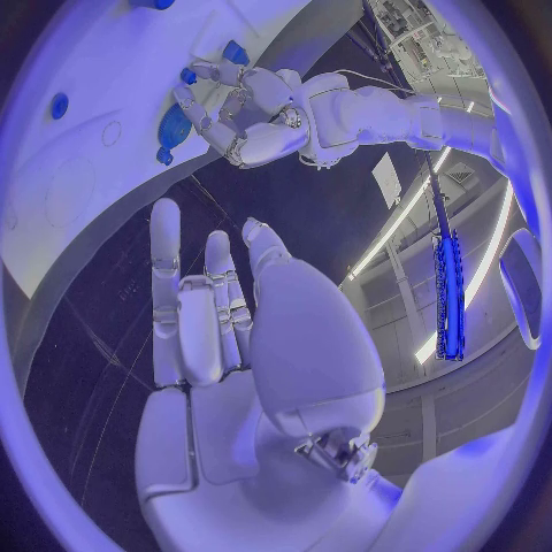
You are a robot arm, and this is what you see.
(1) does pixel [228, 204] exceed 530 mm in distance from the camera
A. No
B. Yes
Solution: B
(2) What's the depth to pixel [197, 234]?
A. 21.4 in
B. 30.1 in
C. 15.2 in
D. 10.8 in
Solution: B
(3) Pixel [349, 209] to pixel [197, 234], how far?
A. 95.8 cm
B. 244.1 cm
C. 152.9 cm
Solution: A
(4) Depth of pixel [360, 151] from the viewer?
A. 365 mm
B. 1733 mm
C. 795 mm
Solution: C
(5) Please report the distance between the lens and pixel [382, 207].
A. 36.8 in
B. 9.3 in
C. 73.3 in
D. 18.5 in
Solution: A
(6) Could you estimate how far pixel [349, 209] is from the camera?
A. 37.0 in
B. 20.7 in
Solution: A
